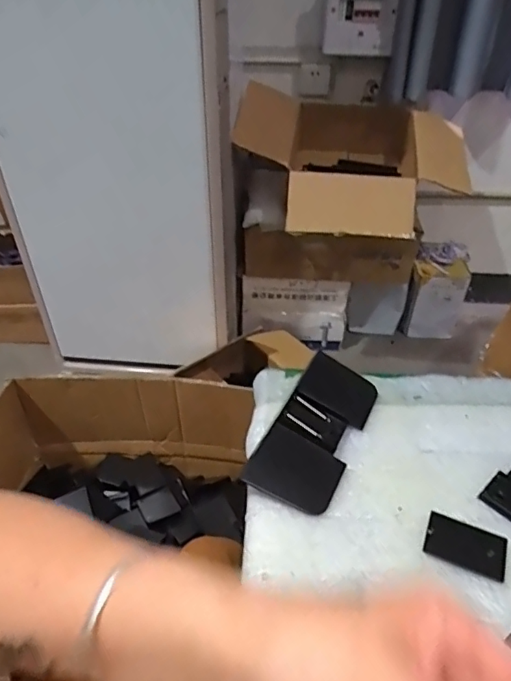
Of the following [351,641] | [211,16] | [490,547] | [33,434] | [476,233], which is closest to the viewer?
[351,641]

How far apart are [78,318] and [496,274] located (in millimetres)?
1471

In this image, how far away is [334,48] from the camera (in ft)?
4.468

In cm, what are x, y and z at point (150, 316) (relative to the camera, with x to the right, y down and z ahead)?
(-32.4, -7.5, 156.1)

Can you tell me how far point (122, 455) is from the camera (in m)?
1.148

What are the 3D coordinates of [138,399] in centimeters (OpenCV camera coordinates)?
(-23.8, 11.9, 103.5)

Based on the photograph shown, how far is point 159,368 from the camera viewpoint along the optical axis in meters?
1.612

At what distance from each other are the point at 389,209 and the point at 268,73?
1.750ft

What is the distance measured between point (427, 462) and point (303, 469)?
10.8cm

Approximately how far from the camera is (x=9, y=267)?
5.212ft

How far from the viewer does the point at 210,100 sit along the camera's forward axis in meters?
1.090

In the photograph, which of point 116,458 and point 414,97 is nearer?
point 116,458

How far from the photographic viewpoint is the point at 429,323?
1730 millimetres

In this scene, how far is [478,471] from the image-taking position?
1.384 feet

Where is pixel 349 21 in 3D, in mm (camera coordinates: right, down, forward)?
(242, -818, 1302)

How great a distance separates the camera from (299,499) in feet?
1.323

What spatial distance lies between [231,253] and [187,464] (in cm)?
62.1

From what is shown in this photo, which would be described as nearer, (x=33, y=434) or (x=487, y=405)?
(x=487, y=405)

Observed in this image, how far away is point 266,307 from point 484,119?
845 mm

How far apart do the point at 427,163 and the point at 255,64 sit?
528 mm

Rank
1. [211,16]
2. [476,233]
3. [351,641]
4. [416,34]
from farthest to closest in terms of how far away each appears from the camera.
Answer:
[476,233] > [416,34] > [211,16] > [351,641]

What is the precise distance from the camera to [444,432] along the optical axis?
0.455m

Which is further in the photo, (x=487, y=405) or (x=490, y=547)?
(x=487, y=405)
